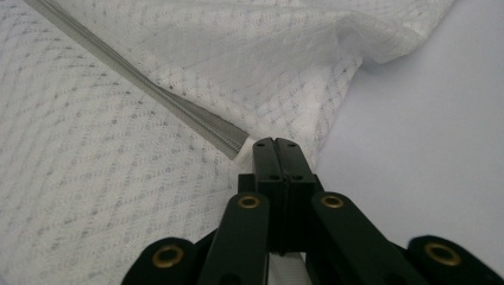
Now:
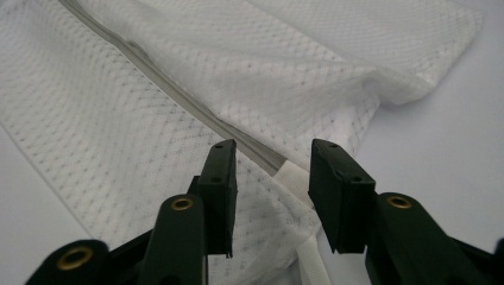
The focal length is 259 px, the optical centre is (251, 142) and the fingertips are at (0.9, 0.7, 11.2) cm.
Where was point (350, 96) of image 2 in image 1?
[322, 53]
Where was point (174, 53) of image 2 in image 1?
[89, 6]
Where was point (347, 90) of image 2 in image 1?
[318, 45]
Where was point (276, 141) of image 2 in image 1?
[233, 115]
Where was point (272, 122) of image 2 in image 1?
[227, 91]
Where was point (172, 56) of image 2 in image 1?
[87, 10]
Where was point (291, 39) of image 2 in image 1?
out of view
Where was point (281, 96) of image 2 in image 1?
[233, 56]
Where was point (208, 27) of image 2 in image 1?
out of view
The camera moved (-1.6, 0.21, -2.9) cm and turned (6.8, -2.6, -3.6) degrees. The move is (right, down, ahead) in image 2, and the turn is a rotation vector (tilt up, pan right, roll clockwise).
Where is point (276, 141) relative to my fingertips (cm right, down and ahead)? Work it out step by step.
In image 1: (233, 115)
Lens distortion: small
With the camera's turn undone = (233, 115) rotated by (-6.8, 2.6, 3.6) degrees = (246, 145)
Parallax in x = 246 - 276 = -30 px
Pixels from centre = 246 - 251 = -5 px
Depth = (focal length * move right - pixels from centre * move ahead) / parallax = (259 * (-1.6) - (-5) * (-2.9)) / (-30) = (-414.4 - 14.5) / (-30) = -428.9 / (-30) = 14.3 cm
Right of the camera = (x - centre x) * depth / focal length = (276 - 251) * 14.3 / 259 = 1.4 cm
Down from the camera = (y - centre y) * depth / focal length = (141 - 142) * 14.3 / 259 = -0.1 cm
Offset = (right, down, depth) - fingertips = (1.4, -0.1, 14.3) - (0.9, 0.7, 11.2) = (0.5, -0.8, 3.1) cm
If I closed now, would that point be between the fingertips? no
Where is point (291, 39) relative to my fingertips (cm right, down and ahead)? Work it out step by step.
In image 1: out of view, so can't triangulate
Depth by eye: about 20.4 cm
Right of the camera = (x - centre x) * depth / focal length = (291 - 251) * 20.4 / 259 = 3.2 cm
Down from the camera = (y - centre y) * depth / focal length = (39 - 142) * 20.4 / 259 = -8.1 cm
Offset = (right, down, depth) - fingertips = (3.2, -8.1, 20.4) - (0.9, 0.7, 11.2) = (2.3, -8.8, 9.2) cm
If I closed now, would that point be between the fingertips? no
